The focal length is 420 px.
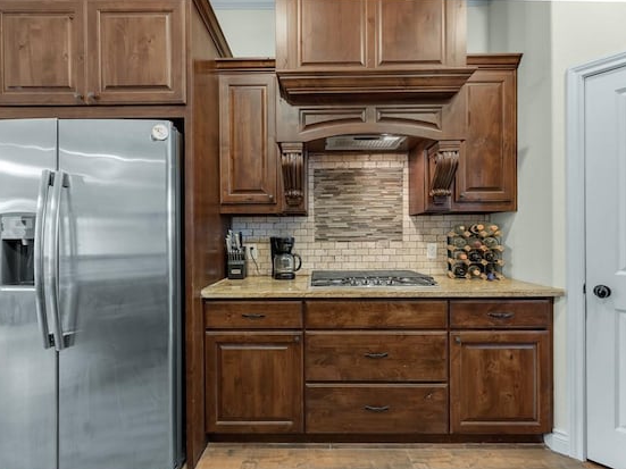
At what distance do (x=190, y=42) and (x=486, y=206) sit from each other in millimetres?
2080

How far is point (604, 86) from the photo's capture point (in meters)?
2.30

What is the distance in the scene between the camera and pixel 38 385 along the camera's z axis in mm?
2013

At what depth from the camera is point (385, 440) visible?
2.48 m

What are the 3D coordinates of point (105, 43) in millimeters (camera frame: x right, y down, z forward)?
(-1079, -989, 2142)

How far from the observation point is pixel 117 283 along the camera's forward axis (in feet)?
6.67

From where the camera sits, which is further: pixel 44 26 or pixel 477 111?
pixel 477 111

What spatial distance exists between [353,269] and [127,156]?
5.91ft

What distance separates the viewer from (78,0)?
6.95 ft

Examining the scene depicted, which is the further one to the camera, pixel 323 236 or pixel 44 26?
pixel 323 236

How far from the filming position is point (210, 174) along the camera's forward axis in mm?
2603

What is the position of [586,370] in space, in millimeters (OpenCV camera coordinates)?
(1507, 753, 2373)

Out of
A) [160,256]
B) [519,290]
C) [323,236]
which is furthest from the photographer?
[323,236]

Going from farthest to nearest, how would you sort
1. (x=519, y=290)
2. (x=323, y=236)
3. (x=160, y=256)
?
(x=323, y=236)
(x=519, y=290)
(x=160, y=256)

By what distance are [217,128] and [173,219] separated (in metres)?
0.93

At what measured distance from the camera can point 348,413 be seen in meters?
2.41

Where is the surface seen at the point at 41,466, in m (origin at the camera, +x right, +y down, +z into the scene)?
(-1.34, 1.15, 2.02)

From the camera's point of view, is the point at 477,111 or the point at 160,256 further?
the point at 477,111

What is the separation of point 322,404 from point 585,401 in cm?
145

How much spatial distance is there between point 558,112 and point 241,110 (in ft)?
6.31

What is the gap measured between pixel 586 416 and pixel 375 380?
116 cm

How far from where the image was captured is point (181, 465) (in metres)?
2.20

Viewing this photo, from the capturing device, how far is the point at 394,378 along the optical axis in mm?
2416
